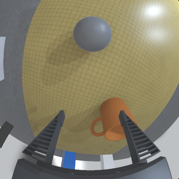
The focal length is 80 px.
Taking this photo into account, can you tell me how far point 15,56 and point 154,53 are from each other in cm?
150.1

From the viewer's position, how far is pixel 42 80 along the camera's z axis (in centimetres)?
18.3

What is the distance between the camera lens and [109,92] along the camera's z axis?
0.204 meters

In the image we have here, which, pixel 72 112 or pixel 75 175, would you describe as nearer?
pixel 75 175

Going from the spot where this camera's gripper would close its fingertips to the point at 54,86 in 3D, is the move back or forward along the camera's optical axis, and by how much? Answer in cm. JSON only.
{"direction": "forward", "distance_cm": 6.9}

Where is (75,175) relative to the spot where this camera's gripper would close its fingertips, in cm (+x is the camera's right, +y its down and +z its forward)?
(-1.4, 1.9, -9.3)

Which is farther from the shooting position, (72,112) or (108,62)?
(72,112)

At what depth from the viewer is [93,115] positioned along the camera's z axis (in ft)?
0.793

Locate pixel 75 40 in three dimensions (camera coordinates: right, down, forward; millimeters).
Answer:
(-21, -77, 107)

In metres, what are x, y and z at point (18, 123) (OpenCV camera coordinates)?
(-2.087, 0.997, 1.493)

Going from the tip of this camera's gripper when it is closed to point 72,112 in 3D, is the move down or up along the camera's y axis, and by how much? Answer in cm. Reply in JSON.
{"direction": "down", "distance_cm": 3.2}

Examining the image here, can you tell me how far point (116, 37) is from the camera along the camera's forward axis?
5.58 inches

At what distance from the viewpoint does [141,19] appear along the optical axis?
0.368 feet

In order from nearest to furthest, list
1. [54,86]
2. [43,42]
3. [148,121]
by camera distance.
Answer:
[43,42] → [54,86] → [148,121]

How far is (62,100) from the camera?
213 millimetres

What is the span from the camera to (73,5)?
0.334 ft

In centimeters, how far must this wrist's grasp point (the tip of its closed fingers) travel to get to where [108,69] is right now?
10.9

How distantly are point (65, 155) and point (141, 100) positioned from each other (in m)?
1.000

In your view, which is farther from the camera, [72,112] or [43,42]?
[72,112]

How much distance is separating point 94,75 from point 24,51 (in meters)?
0.203

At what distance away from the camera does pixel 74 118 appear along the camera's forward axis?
0.248 metres

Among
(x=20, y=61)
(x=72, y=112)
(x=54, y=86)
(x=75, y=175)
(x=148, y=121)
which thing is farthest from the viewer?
(x=20, y=61)

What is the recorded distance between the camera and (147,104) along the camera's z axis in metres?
0.231

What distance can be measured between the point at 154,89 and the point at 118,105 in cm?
15.5

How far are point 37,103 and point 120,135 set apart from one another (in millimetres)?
272

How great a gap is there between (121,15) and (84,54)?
13.4 cm

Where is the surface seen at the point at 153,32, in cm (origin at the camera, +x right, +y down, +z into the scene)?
(17.7, -15.6, 12.3)
